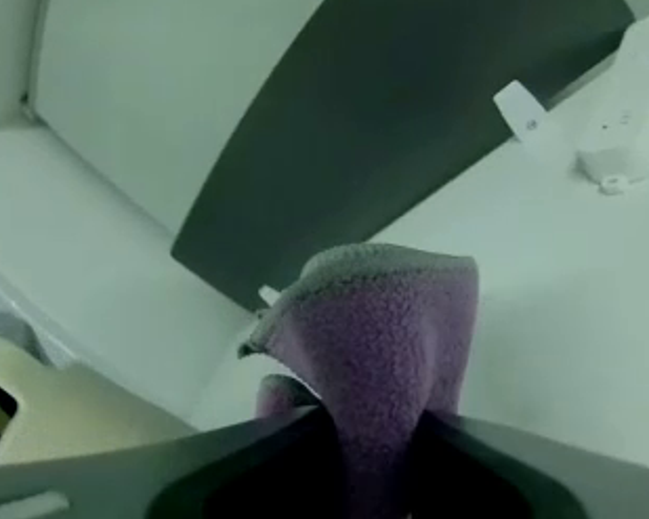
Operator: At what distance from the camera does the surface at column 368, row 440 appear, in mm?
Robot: Approx. 88 mm
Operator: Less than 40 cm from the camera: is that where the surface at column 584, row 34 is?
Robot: Yes
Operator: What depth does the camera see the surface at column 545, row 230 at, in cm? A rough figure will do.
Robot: Approx. 20 cm
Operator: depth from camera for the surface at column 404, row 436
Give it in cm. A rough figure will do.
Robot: Approx. 9 cm
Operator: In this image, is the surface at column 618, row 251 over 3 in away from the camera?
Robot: Yes
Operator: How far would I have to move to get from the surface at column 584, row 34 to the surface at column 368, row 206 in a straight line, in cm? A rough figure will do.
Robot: Approx. 34 cm
